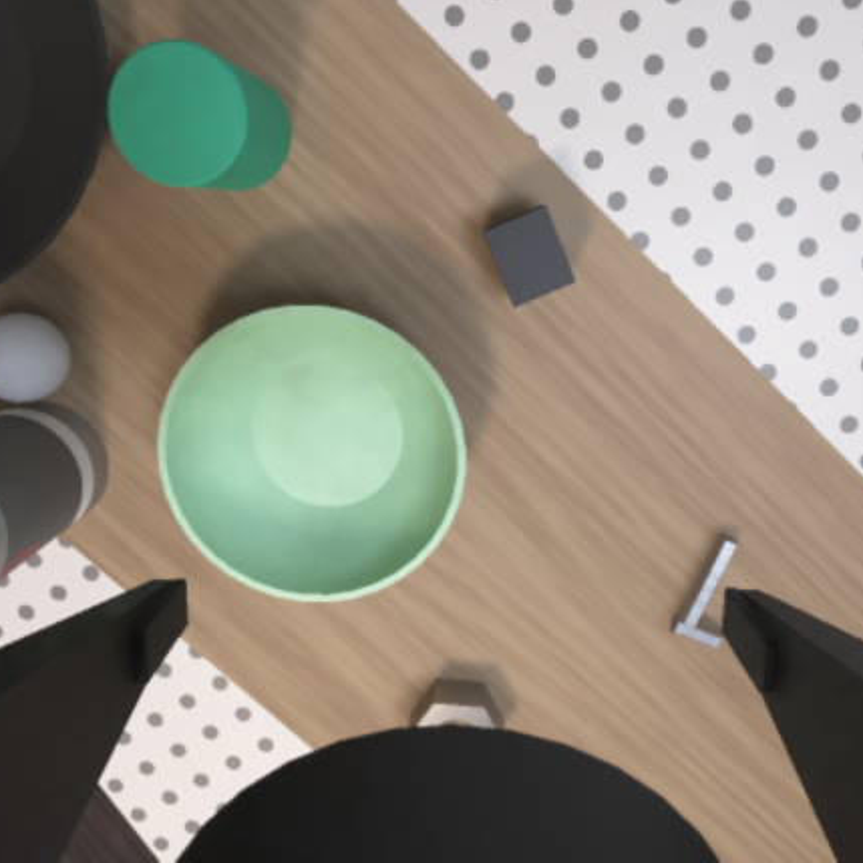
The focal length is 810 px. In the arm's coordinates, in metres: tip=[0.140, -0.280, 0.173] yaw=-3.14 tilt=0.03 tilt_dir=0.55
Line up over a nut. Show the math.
Nut: at (457, 705)
Going straight down, the gripper lands at: (470, 391)
Offset right in the image ≈ -0.002 m
Offset up in the image ≈ -0.138 m
Image right, in the arm's axes = (cos(yaw), sin(yaw)) = (cos(-3.14), sin(-3.14)) = (-1.000, -0.002)
Image up, in the arm's axes = (-sin(yaw), cos(yaw)) = (0.002, -1.000)
Move = offset right × image right + offset up × image up = -0.002 × (-1.000, -0.002) + (-0.138) × (0.002, -1.000) = (0.002, 0.138) m
New position = tip + move = (0.140, -0.280) + (0.002, 0.138) = (0.142, -0.142) m
Length of the move = √(0.002² + 0.138²) = 0.138 m
Lined up already (within 0.02 m)? 0.138 ≥ 0.02, so no
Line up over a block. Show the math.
Block: at (530, 256)
Going straight down, the gripper lands at: (470, 391)
Offset right in the image ≈ 0.022 m
Offset up in the image ≈ 0.059 m
Image right, in the arm's axes = (cos(yaw), sin(yaw)) = (cos(-3.14), sin(-3.14)) = (-1.000, -0.002)
Image up, in the arm's axes = (-sin(yaw), cos(yaw)) = (0.002, -1.000)
Move = offset right × image right + offset up × image up = 0.022 × (-1.000, -0.002) + 0.059 × (0.002, -1.000) = (-0.022, -0.059) m
New position = tip + move = (0.140, -0.280) + (-0.022, -0.059) = (0.118, -0.339) m
Length of the move = √((-0.022)² + (-0.059)²) = 0.063 m
Lined up already (within 0.02 m)? 0.063 ≥ 0.02, so no
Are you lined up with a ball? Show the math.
Ball: at (21, 357)
Going straight down, the gripper lands at: (470, 391)
Offset right in the image ≈ -0.175 m
Offset up in the image ≈ 0.017 m
Image right, in the arm's axes = (cos(yaw), sin(yaw)) = (cos(-3.14), sin(-3.14)) = (-1.000, -0.002)
Image up, in the arm's axes = (-sin(yaw), cos(yaw)) = (0.002, -1.000)
Move = offset right × image right + offset up × image up = -0.175 × (-1.000, -0.002) + 0.017 × (0.002, -1.000) = (0.175, -0.017) m
New position = tip + move = (0.140, -0.280) + (0.175, -0.017) = (0.315, -0.297) m
Length of the move = √(0.175² + (-0.017)²) = 0.176 m
Lined up (within 0.02 m)? 0.176 ≥ 0.02, so no
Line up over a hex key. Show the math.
Hex key: at (703, 596)
Going straight down, the gripper lands at: (470, 391)
Offset right in the image ≈ 0.104 m
Offset up in the image ≈ -0.088 m
Image right, in the arm's axes = (cos(yaw), sin(yaw)) = (cos(-3.14), sin(-3.14)) = (-1.000, -0.002)
Image up, in the arm's axes = (-sin(yaw), cos(yaw)) = (0.002, -1.000)
Move = offset right × image right + offset up × image up = 0.104 × (-1.000, -0.002) + (-0.088) × (0.002, -1.000) = (-0.104, 0.088) m
New position = tip + move = (0.140, -0.280) + (-0.104, 0.088) = (0.036, -0.192) m
Length of the move = √((-0.104)² + 0.088²) = 0.136 m
Lined up already (within 0.02 m)? 0.136 ≥ 0.02, so no
